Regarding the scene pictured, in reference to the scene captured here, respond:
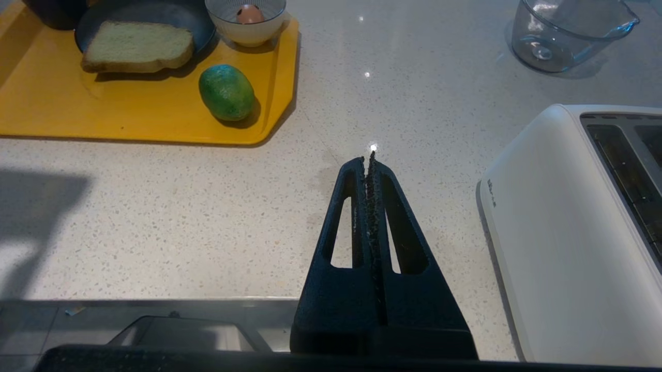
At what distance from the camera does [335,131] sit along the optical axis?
1.422ft

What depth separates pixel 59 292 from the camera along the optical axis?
322 mm

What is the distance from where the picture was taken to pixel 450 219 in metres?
0.377

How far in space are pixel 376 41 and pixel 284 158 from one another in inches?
10.30

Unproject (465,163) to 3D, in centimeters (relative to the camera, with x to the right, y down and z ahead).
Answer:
(16.8, -2.9, 41.8)

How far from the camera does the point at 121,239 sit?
0.351 m

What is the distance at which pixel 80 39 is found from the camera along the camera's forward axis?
48.5cm

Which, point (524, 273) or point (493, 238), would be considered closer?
point (524, 273)

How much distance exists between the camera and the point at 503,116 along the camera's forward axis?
18.14 inches

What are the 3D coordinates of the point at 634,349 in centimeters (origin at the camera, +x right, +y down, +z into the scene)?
(18.5, 9.9, 20.3)

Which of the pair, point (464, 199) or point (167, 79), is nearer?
point (464, 199)

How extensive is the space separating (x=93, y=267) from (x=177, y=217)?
3.59 inches

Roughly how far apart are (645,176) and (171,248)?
428mm

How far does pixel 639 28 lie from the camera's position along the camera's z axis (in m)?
0.586

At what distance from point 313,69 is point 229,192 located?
22.5 centimetres

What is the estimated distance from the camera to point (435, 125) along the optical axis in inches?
17.57

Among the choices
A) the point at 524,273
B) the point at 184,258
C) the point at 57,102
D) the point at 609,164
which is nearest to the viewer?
the point at 609,164

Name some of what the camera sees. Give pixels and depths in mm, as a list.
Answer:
- toaster (574,227): 247 mm
